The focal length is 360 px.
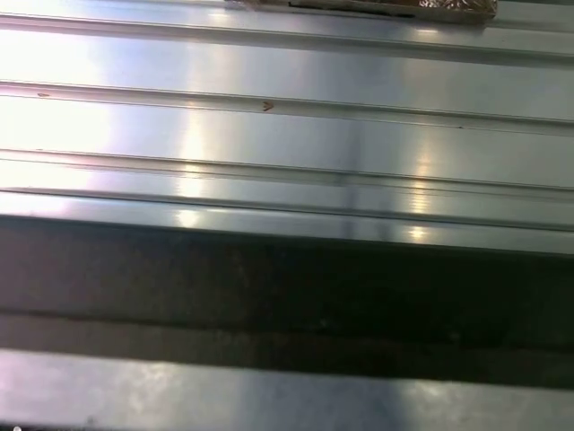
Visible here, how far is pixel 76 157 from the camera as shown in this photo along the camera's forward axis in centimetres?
20.9

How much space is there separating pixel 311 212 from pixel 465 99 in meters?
0.113

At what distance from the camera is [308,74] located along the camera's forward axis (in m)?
0.209

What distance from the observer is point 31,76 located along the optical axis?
208mm

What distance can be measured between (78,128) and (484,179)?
24.2cm

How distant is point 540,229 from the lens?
8.06 inches

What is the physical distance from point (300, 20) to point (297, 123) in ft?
0.199

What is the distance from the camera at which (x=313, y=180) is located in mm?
208

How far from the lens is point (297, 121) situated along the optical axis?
21.1cm

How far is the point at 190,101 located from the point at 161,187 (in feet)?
0.177

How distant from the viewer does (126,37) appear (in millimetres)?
208

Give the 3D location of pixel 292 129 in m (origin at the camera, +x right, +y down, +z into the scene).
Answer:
(0.005, -0.053, 0.211)

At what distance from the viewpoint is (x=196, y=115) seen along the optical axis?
0.211m

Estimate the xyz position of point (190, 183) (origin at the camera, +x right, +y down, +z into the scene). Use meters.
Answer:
(-0.055, -0.021, 0.207)

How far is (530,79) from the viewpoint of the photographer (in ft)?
0.686

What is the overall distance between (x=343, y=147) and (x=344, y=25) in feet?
0.237

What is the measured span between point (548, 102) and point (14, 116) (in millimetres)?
316

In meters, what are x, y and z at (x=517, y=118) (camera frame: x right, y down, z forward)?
(0.139, -0.060, 0.209)
